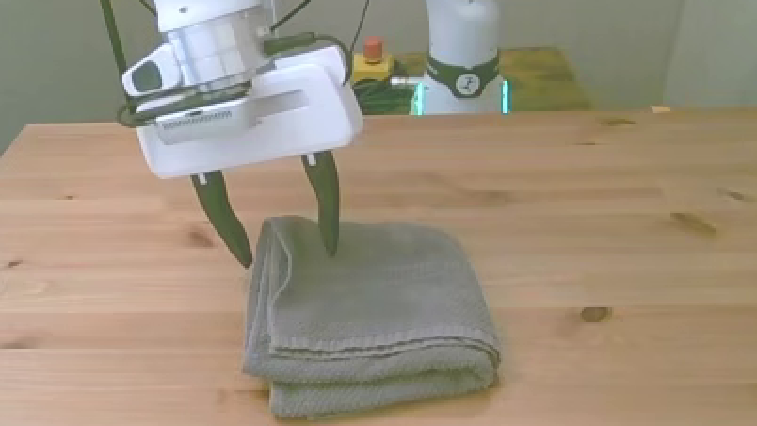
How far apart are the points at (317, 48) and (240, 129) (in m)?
0.097
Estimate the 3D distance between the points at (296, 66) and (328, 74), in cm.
2.6
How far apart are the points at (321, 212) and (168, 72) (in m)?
0.171
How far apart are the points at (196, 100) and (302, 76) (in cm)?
10.0
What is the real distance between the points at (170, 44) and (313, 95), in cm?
12.0
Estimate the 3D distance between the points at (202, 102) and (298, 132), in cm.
8.8
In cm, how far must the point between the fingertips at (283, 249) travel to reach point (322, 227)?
5.6
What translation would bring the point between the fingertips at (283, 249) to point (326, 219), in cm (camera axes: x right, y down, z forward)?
4.1, -2.9, -2.9
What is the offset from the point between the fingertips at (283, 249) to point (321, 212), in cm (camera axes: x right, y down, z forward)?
3.6, -3.6, -4.0
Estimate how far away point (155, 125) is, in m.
0.652
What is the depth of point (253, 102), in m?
0.618
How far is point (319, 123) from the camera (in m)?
0.604
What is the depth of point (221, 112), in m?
0.631
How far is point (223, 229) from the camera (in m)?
0.679
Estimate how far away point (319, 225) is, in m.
0.647
